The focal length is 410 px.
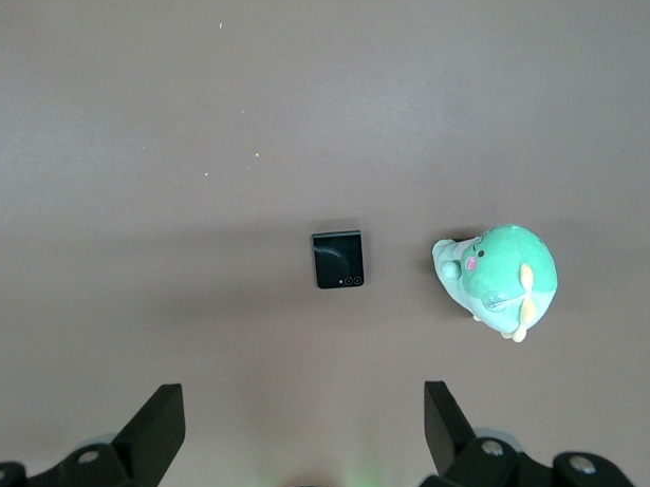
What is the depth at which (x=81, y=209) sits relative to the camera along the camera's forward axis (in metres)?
0.62

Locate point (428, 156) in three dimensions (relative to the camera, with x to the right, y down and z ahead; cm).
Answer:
(14.9, -12.5, 58.5)

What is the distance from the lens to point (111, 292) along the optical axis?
64.2cm

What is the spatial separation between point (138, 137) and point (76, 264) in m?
0.22

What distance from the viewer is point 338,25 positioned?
21.86 inches

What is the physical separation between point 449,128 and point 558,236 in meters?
0.23

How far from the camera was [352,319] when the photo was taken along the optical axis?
0.64m

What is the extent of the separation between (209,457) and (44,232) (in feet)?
1.48

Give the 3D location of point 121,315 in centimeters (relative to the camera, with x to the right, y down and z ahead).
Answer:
(-32.3, 11.4, 64.9)

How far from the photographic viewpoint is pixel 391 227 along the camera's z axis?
0.61 metres

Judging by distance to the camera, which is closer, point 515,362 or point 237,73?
point 237,73

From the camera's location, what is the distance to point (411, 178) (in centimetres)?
59.2

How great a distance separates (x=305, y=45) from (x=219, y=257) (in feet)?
1.08

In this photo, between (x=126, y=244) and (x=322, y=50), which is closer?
(x=322, y=50)

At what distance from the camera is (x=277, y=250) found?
620 millimetres

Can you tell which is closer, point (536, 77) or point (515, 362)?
point (536, 77)

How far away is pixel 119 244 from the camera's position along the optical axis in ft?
2.06

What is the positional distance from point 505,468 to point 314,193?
1.719ft

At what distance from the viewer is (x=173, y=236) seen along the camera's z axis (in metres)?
0.62

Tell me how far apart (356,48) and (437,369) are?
1.630 feet

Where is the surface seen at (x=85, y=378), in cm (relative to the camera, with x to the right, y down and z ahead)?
(-39.4, 22.2, 67.2)
